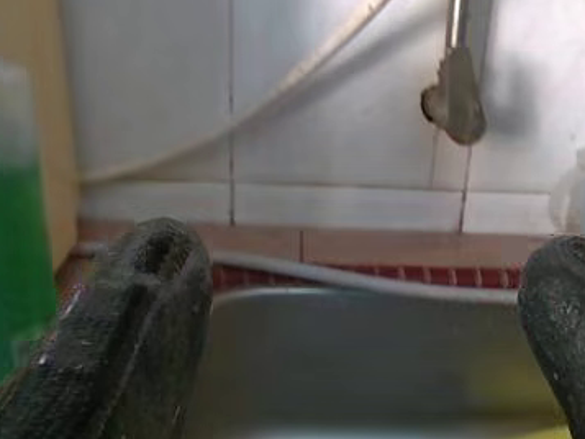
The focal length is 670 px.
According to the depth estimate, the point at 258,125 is 50.7 centimetres from the camera.
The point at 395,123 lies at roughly 50.7 centimetres from the camera.
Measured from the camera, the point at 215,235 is 51.8 centimetres away.
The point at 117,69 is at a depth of 48.9 centimetres.
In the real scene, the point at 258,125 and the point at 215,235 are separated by 9.2 centimetres, point to point.
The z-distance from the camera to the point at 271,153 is 51.7 centimetres.
